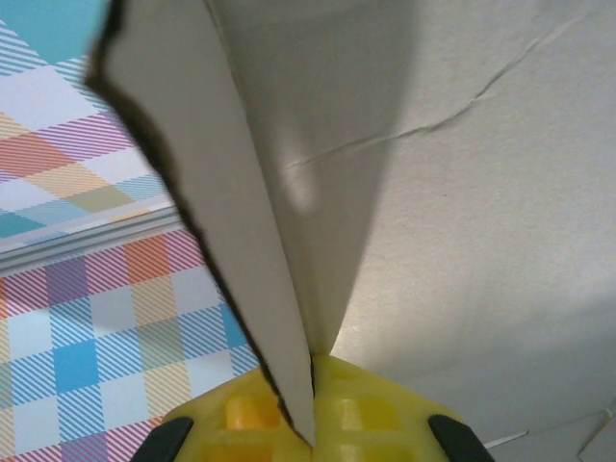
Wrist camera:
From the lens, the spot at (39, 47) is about 354 millimetres away.
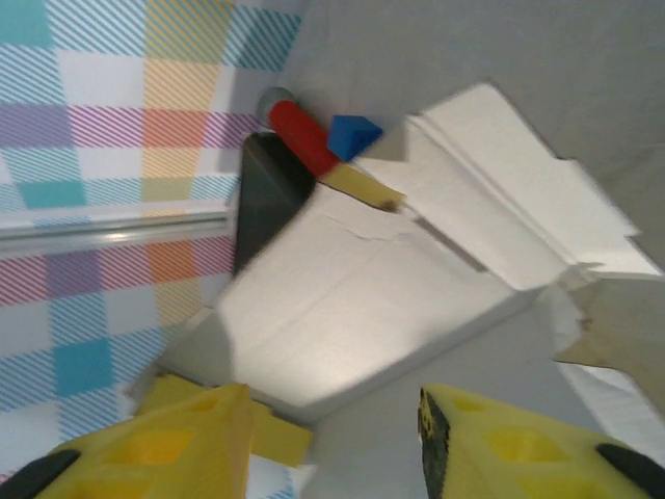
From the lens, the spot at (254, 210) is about 491 millimetres away.
